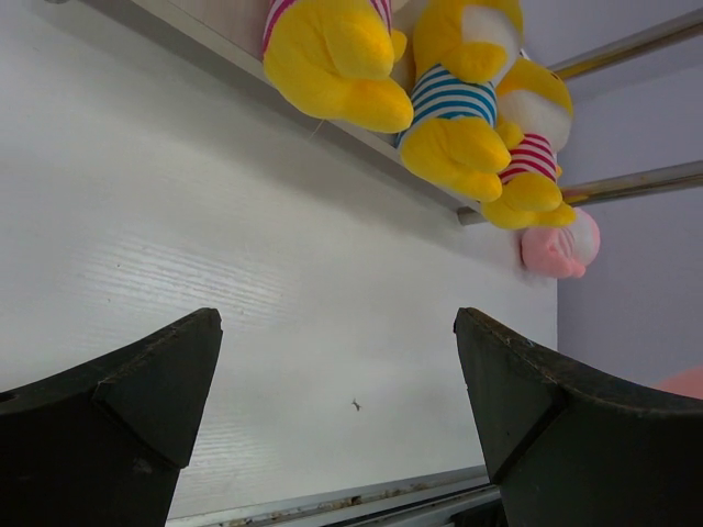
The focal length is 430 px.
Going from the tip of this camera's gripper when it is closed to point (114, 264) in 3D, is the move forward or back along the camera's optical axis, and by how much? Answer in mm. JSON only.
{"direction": "forward", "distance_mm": 100}

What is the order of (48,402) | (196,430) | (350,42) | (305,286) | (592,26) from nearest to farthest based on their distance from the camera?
1. (48,402)
2. (196,430)
3. (350,42)
4. (305,286)
5. (592,26)

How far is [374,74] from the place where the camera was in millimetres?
218

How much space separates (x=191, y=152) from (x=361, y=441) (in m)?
0.280

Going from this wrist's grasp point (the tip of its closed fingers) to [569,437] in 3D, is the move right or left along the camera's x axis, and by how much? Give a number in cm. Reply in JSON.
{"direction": "right", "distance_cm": 4.3}

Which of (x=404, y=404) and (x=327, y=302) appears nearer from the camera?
(x=327, y=302)

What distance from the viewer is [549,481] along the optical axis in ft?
0.266

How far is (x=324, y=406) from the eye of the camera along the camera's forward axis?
0.359 metres

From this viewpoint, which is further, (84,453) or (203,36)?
(203,36)

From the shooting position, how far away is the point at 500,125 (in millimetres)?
408

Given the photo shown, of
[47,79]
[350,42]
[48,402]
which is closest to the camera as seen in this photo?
[48,402]

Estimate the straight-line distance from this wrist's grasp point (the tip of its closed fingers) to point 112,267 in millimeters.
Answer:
168

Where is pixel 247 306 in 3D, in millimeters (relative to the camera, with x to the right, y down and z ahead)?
(-78, 27, 313)

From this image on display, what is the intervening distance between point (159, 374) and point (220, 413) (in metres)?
0.204

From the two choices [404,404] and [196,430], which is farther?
[404,404]

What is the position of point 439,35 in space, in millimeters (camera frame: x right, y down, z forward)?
(66, -181, 330)

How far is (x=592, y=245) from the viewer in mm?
688

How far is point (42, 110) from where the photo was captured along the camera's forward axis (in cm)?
22.9

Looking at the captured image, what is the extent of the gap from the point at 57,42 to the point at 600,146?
0.920m

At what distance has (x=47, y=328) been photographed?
22.3 centimetres

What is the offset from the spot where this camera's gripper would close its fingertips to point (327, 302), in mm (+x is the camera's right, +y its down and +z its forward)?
(-17, 12, 223)

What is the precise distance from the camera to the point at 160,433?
10.5cm

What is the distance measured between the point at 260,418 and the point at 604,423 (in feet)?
0.934

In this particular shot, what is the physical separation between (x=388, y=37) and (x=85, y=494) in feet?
0.700

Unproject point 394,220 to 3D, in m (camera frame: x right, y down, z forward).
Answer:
(0.042, -0.052, 0.452)

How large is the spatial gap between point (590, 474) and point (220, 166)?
0.961 feet

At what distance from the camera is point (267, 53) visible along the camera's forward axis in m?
0.238
